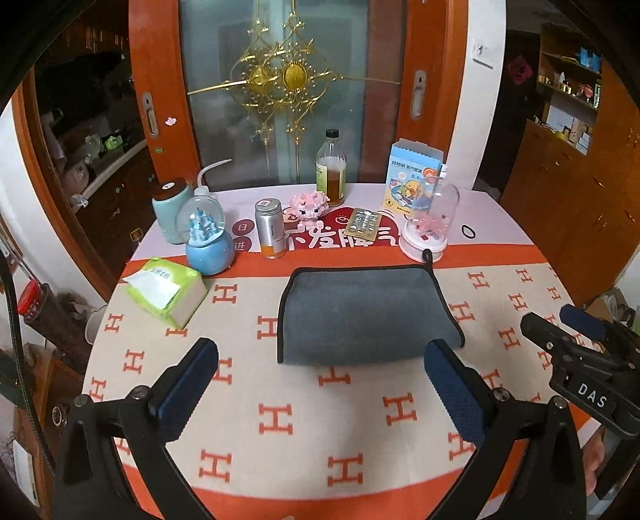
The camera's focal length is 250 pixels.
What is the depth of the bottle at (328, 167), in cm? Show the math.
True size ≈ 7.1 cm
Edge pixels: (316, 167), (346, 167)
Size in the image = 346 - 316 = 30 px
Distance = focal length × true size / size in the image = 250 × 7.1 / 30 = 59.2 cm
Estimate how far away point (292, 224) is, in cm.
57.5
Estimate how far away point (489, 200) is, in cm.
71.2
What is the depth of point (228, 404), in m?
0.298
